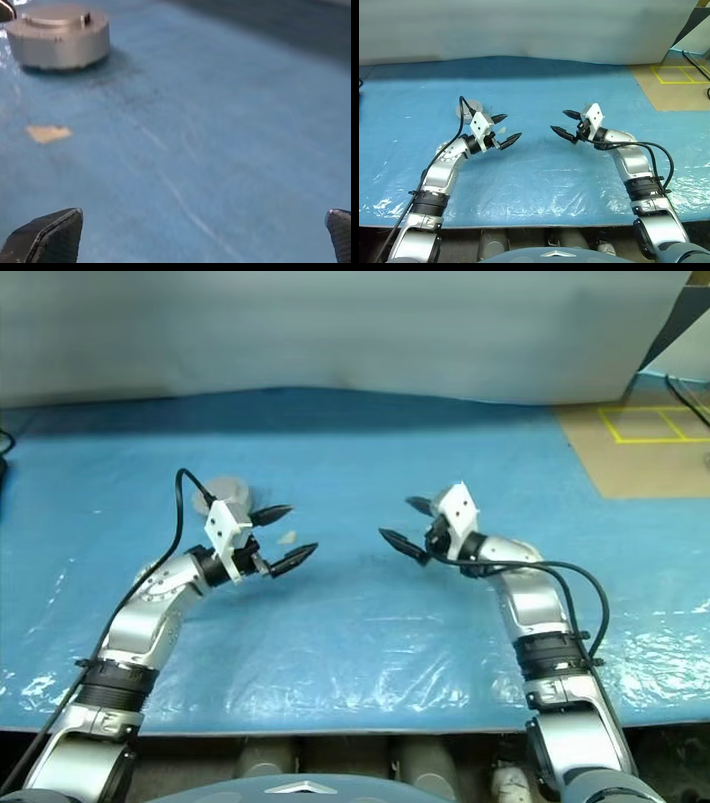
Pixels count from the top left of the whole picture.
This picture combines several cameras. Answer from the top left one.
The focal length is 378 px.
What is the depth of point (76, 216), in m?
0.094
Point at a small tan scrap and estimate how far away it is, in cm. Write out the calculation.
Position in the image: (47, 132)
Opposite edges: (28, 134), (71, 134)
Span in the image = 71 - 28 = 43 px
Physical span ~ 3.0 cm
Depth = focal length * physical span / span in the image = 378 * 3.0 / 43 = 26.4 cm
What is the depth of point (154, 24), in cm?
45.9
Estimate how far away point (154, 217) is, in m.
0.206
